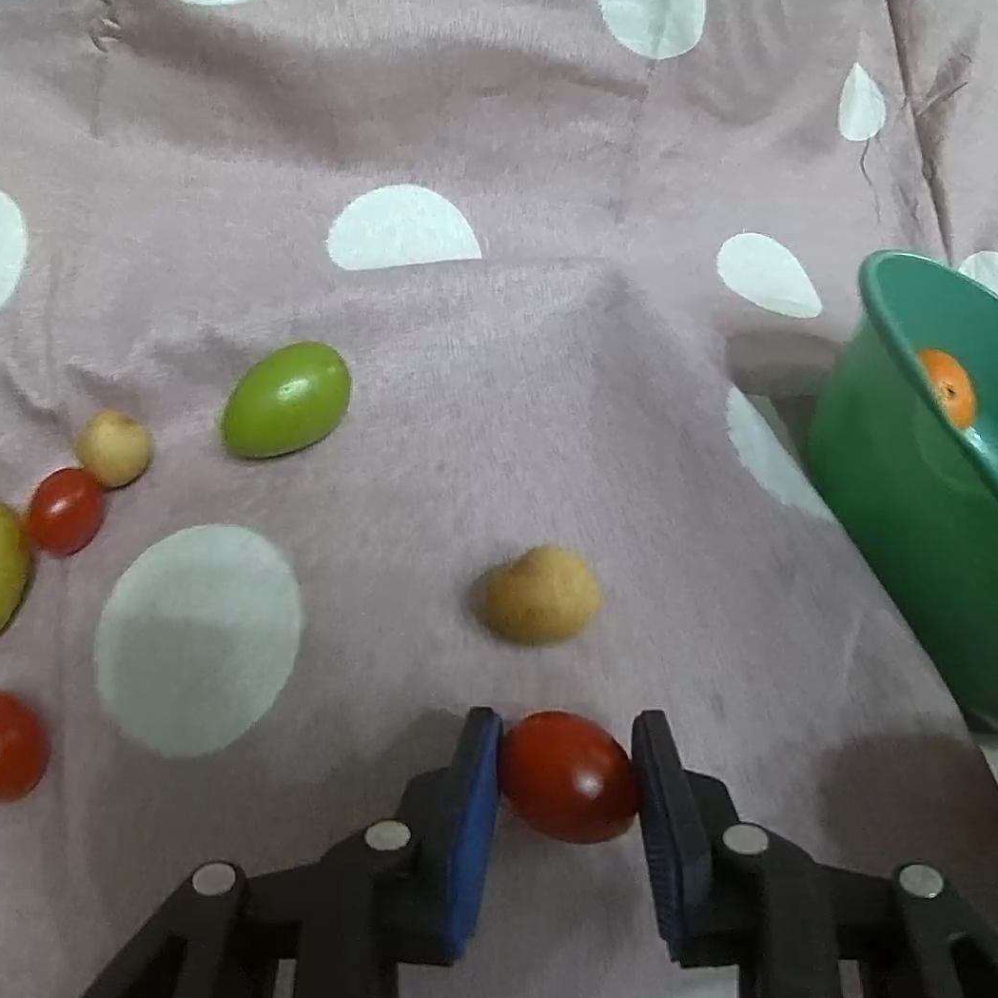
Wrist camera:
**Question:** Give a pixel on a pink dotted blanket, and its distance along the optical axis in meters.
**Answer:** x=479, y=150, 0.210 m

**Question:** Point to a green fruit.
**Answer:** x=285, y=400

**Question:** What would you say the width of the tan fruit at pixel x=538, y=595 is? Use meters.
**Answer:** roughly 0.032 m

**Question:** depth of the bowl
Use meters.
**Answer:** roughly 0.136 m

